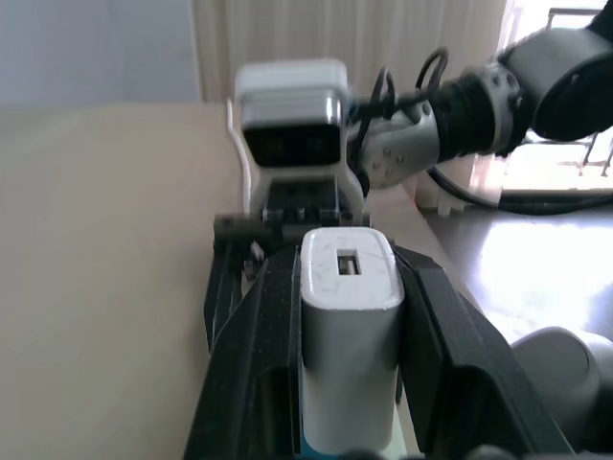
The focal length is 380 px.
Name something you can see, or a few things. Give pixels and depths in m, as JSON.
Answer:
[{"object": "white charger", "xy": [351, 345], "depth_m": 0.078}]

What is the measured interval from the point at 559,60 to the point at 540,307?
1258mm

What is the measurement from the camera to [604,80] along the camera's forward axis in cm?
23.6

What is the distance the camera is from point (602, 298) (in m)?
1.311

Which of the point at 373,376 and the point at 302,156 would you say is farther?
the point at 302,156

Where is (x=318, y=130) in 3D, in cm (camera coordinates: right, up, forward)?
(0.5, 4.3, 16.2)

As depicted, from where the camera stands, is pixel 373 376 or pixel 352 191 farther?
pixel 352 191

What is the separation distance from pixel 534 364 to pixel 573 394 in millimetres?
37

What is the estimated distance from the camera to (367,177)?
257 millimetres

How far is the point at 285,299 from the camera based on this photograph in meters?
0.073

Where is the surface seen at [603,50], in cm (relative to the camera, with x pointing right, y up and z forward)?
(18.5, 11.3, 23.2)

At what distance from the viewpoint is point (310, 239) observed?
97mm

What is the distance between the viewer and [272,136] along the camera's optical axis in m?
0.166

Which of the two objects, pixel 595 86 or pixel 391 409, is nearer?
pixel 391 409

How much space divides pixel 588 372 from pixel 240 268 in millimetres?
296

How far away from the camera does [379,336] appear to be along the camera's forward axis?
7.8cm

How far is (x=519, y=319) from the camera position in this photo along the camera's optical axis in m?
1.220

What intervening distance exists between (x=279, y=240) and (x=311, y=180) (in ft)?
0.116
